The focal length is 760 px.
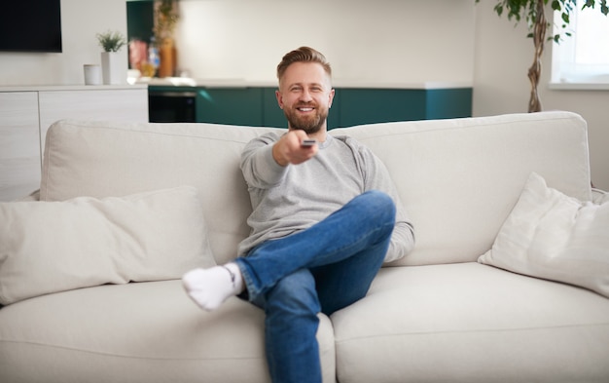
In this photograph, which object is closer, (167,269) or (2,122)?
(167,269)

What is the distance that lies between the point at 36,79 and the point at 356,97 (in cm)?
202

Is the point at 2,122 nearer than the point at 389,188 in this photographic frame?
No

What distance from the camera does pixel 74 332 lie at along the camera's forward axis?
1.91m

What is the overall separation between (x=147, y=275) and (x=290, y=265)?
550mm

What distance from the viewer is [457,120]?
8.60 ft

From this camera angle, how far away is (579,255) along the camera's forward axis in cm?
217

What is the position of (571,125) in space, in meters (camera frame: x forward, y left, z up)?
(2.62, -0.92, 0.23)

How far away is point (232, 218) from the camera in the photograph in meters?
2.42

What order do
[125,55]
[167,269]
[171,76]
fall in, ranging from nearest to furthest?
[167,269] → [125,55] → [171,76]

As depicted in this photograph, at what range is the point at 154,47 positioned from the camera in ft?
22.1

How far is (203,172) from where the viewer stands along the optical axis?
7.95 ft

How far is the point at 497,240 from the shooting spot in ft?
8.03

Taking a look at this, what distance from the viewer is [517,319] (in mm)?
2018

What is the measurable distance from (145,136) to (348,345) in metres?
0.97

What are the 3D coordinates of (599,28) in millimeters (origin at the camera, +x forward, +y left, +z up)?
(4262, -1661, 914)

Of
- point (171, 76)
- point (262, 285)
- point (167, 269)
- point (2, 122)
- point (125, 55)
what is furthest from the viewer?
point (171, 76)

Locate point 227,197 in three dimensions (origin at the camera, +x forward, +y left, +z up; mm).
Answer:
(2422, 247, -19)

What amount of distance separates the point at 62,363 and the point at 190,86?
13.6ft

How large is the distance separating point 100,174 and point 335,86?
2.79 meters

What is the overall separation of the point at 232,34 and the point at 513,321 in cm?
485

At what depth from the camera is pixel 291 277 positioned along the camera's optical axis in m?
1.86
